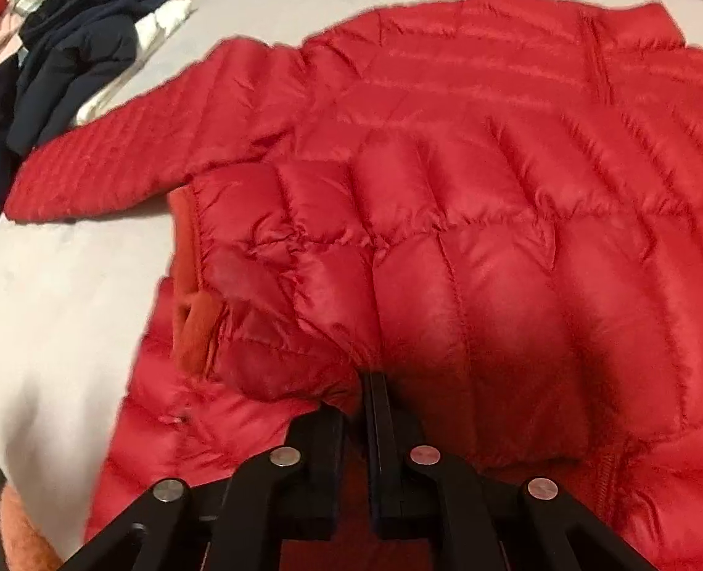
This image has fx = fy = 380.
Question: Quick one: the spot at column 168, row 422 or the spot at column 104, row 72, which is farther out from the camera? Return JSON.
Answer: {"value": "spot at column 104, row 72"}

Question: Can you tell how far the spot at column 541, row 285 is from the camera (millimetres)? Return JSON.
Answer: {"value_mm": 126}

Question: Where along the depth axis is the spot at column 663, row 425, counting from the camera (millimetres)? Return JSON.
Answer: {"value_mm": 89}

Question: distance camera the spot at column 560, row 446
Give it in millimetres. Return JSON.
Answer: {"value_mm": 104}

